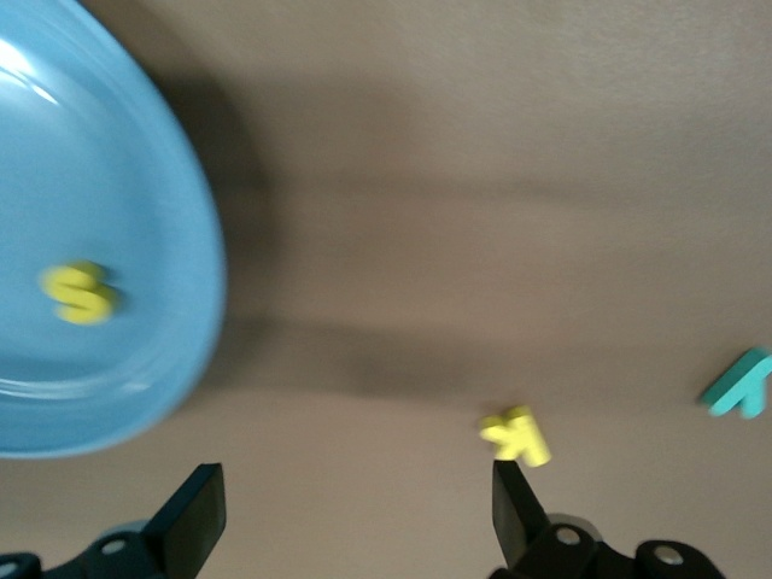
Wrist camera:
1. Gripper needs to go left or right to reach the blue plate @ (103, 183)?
left
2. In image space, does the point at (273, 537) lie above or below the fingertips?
below
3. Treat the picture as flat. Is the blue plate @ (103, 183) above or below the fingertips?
above
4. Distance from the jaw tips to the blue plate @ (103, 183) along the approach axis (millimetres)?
16
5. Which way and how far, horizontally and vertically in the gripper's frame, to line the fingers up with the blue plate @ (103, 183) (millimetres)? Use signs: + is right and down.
-96, -102
